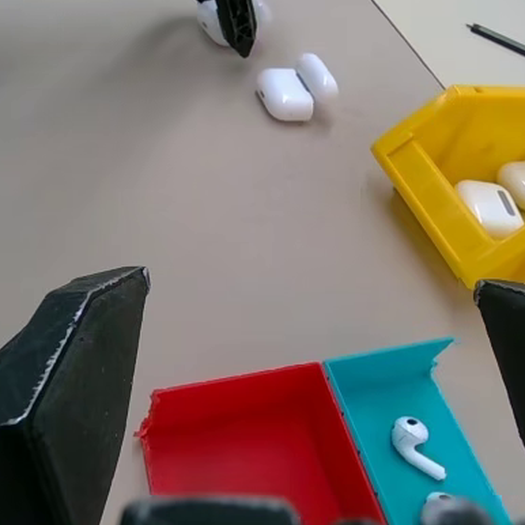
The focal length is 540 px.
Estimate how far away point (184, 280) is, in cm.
27.9
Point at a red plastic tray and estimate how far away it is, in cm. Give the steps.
Location: (264, 433)
Edges: (149, 483), (352, 446)
Apparent size = √((352 - 149)² + (483 - 446)²) = 206 px
Physical size ≈ 8.1 cm
Distance = focal length × physical size / apparent size = 540 × 8.1 / 206 = 21.2 cm
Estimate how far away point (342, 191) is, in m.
0.365
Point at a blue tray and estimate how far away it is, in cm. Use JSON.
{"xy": [382, 385], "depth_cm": 26.4}
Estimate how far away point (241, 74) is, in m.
0.431
